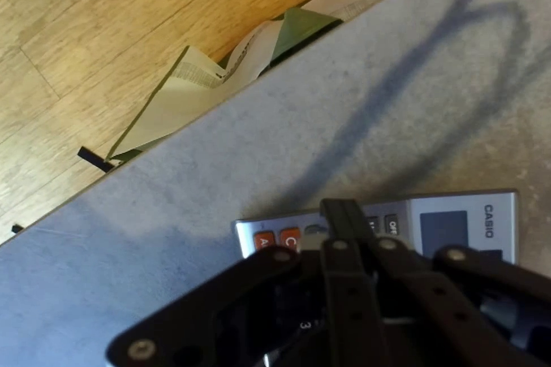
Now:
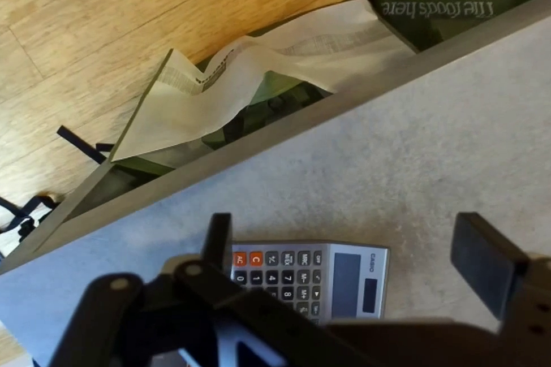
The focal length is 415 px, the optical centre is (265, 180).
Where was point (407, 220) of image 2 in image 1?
[536, 160]
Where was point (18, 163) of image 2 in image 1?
[42, 192]
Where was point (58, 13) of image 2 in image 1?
[68, 27]
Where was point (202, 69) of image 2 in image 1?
[224, 65]
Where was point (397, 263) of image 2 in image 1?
[527, 232]
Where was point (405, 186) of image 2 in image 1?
[529, 100]
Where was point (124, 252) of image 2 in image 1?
[91, 249]
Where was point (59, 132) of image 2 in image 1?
[79, 153]
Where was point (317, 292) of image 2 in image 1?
hidden
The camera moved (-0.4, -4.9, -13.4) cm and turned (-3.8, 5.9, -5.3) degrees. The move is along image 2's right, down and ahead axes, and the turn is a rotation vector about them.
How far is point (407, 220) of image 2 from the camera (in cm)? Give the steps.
Match in image 1: (536, 160)
Lens distortion: small
Corrected for the turn = (536, 160) rotated by (3.8, -5.9, 5.3) degrees = (481, 156)
Disparity in x = 481 − 407 = 74 px
Pixels from centre = 481 − 265 = 216 px
Depth = (focal length × move right − pixels from centre × move ahead) / disparity = (415 × (-0.4) − 216 × (-13.4)) / 74 = (-166 − (-2894.4)) / 74 = 2728.4 / 74 = 36.9 cm
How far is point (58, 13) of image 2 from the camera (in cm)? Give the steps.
Match in image 1: (68, 27)
Lens distortion: small
Corrected for the turn = (68, 27) rotated by (3.8, -5.9, 5.3) degrees = (24, -36)
Disparity in y = -36 − 13 = -49 px
Pixels from centre = -36 − 180 = -216 px
Depth = (focal length × move down − pixels from centre × move ahead) / disparity = (415 × (-4.9) − (-216) × (-13.4)) / (-49) = (-2033.5 − 2894.4) / (-49) = -4927.9 / (-49) = 100.6 cm
